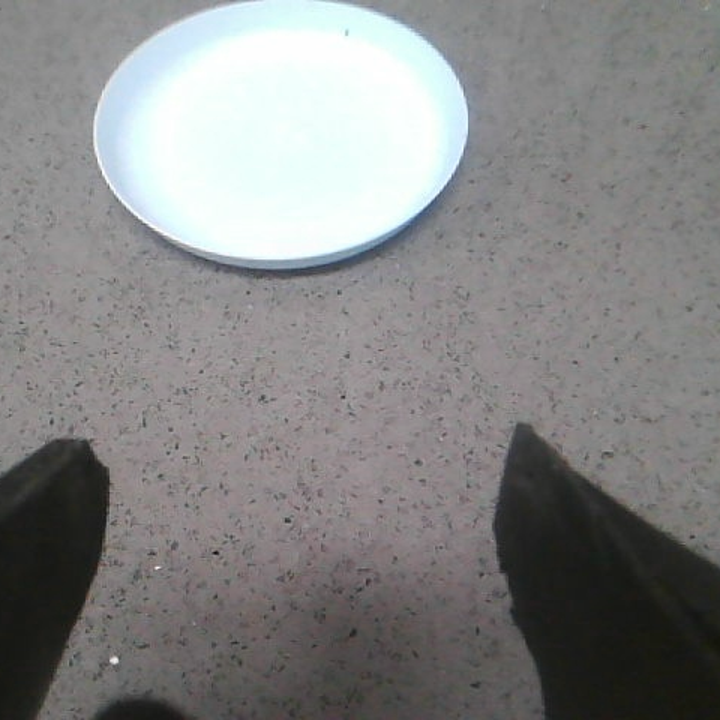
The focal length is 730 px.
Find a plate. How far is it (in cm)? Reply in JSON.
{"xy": [276, 134], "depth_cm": 38.9}
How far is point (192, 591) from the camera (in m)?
0.266
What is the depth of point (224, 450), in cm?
29.4
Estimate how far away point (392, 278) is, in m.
0.337
